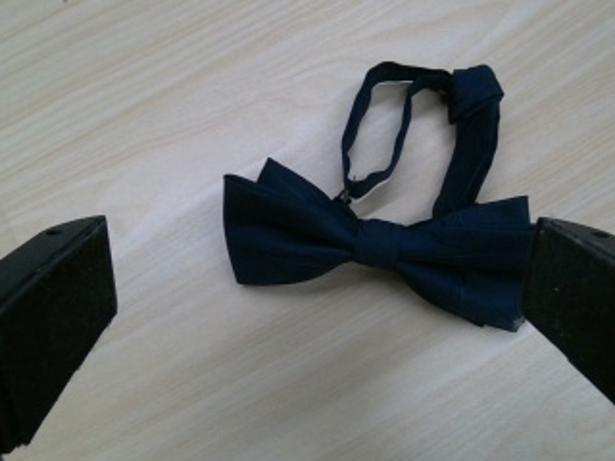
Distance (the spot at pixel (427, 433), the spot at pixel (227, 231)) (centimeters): 11.1
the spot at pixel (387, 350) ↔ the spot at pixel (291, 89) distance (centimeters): 13.0
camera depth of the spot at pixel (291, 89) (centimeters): 20.6
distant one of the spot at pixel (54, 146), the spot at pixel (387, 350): spot at pixel (54, 146)
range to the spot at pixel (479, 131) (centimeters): 18.3
